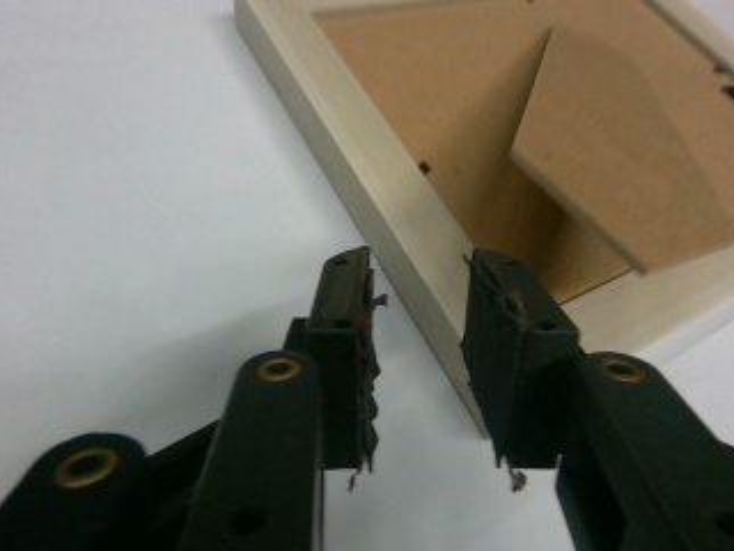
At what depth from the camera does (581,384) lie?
6.9 centimetres

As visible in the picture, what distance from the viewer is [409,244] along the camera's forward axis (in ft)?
0.511

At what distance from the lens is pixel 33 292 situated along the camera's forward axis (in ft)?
0.473

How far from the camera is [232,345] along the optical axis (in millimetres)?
147

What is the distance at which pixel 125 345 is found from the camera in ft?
0.464

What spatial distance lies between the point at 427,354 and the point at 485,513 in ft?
0.156

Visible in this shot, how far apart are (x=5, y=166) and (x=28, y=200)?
1.7 centimetres

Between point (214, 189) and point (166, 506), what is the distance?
12.8 cm

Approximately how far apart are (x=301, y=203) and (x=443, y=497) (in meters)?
0.107

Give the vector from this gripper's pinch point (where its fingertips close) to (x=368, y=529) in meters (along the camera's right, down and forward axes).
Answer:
(-0.011, 0.058, 0.015)

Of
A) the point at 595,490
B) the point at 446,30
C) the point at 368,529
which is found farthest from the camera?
the point at 446,30

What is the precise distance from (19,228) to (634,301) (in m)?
0.198

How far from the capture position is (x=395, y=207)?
6.39 inches

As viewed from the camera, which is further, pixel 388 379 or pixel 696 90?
pixel 696 90

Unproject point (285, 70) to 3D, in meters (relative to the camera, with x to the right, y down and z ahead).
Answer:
(-0.031, -0.079, 0.190)

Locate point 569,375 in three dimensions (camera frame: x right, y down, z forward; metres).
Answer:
(0.031, 0.015, 0.074)

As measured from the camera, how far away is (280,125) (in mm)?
197

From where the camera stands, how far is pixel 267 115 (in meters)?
0.198

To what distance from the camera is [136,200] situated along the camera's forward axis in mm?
167

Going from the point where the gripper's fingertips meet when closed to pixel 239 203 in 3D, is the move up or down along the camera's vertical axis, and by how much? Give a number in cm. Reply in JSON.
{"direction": "up", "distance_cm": 3.3}

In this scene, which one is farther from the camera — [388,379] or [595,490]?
[388,379]

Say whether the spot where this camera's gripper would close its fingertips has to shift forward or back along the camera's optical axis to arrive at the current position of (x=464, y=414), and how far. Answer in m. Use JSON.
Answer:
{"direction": "forward", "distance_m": 0.036}

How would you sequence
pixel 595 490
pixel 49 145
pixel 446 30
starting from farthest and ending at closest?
pixel 446 30, pixel 49 145, pixel 595 490

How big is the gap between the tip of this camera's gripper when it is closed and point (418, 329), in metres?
0.049

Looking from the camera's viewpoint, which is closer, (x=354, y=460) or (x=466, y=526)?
(x=354, y=460)

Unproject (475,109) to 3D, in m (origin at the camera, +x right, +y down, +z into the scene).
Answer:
(0.045, -0.068, 0.204)

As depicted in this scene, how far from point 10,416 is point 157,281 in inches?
1.99
